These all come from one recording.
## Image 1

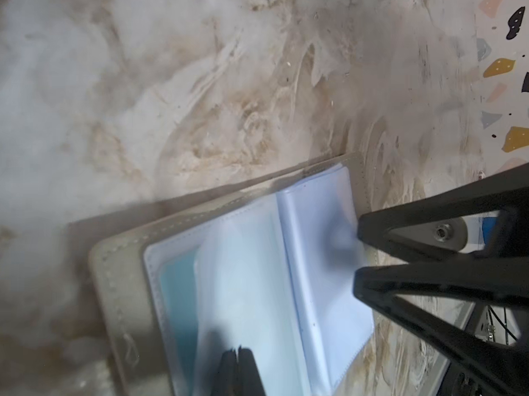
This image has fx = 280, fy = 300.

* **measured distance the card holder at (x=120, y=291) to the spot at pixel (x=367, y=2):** 23 cm.
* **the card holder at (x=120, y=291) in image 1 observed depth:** 7 cm.
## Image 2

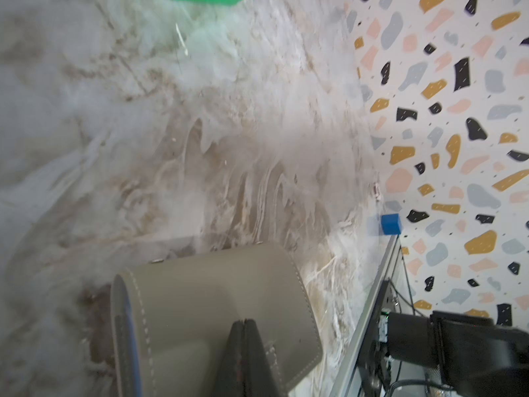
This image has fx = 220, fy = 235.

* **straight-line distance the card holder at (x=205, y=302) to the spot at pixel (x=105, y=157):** 8 cm.
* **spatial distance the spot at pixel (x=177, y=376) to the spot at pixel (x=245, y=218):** 10 cm.
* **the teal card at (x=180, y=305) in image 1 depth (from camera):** 9 cm.
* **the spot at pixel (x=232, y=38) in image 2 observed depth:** 18 cm.
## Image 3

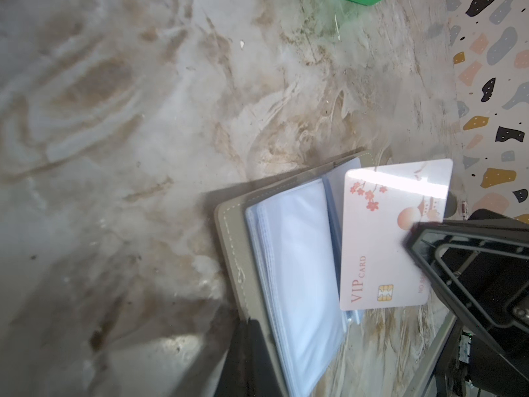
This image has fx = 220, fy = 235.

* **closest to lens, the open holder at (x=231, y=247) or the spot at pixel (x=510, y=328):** The open holder at (x=231, y=247).
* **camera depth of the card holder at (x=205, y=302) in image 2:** 9 cm.
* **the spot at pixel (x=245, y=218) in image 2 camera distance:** 16 cm.
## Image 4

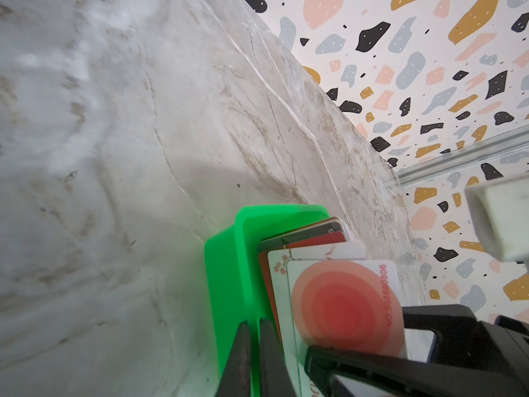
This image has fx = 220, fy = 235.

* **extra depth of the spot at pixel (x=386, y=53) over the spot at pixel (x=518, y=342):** 24 cm.
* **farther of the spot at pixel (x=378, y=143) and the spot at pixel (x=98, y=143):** The spot at pixel (x=378, y=143).
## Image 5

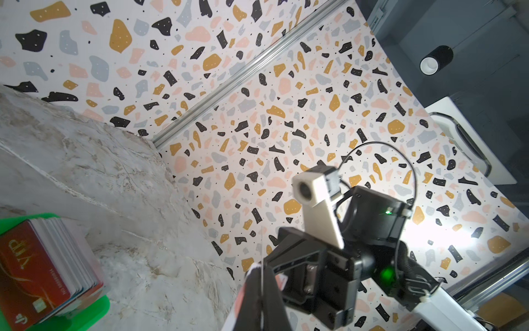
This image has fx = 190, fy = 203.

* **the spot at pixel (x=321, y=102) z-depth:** 73 cm.
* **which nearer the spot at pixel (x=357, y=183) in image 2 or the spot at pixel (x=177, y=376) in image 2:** The spot at pixel (x=177, y=376) in image 2.
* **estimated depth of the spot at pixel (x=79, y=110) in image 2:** 9 cm.
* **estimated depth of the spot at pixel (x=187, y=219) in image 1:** 9 cm.
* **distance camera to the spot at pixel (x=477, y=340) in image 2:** 27 cm.
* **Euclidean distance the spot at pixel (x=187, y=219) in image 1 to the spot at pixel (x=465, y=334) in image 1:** 12 cm.
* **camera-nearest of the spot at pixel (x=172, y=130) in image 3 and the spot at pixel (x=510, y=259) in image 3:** The spot at pixel (x=172, y=130) in image 3.
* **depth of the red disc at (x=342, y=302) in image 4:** 11 cm.
